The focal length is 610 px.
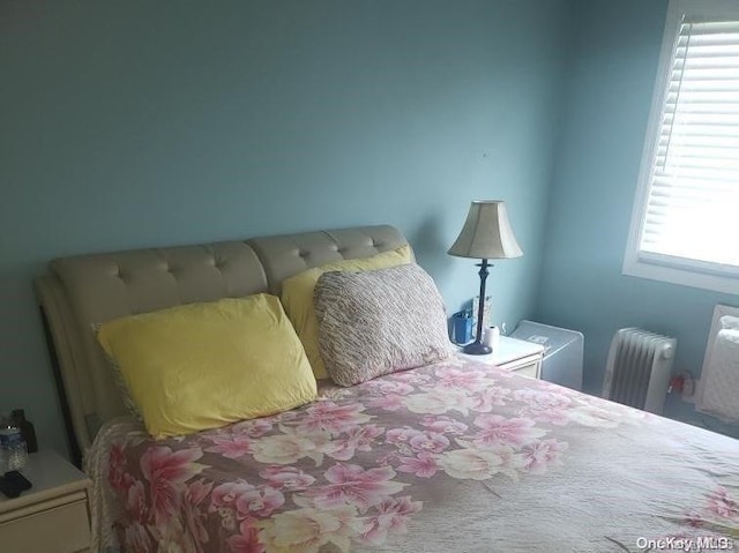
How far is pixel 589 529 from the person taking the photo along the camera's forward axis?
1380 mm

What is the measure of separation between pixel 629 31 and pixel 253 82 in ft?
6.86

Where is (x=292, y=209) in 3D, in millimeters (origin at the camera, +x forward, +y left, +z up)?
(2510, 318, 277)

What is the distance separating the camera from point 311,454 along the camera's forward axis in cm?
168

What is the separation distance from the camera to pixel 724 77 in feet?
9.44

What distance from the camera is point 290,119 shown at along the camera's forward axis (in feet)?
7.94

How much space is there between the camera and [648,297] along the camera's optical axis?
3.26m

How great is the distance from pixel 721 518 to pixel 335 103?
6.46 ft

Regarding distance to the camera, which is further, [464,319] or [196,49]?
[464,319]

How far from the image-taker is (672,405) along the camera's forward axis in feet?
10.6

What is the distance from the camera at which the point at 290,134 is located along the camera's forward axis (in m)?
2.43

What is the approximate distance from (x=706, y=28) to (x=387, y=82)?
1.58 m

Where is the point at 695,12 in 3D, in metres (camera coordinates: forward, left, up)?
(2.92, -1.57, 1.27)

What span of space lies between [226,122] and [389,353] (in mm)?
1044

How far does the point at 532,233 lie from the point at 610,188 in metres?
0.50

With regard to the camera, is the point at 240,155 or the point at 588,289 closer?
the point at 240,155

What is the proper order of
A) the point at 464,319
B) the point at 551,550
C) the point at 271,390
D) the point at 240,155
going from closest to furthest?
the point at 551,550 → the point at 271,390 → the point at 240,155 → the point at 464,319

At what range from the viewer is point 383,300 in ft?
7.44

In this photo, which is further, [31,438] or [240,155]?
[240,155]

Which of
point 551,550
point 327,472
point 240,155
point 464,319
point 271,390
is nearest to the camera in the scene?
point 551,550

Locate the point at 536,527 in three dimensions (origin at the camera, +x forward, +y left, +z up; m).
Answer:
(1.38, -0.38, -0.57)

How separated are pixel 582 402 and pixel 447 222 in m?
1.28

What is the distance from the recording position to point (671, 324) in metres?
3.18
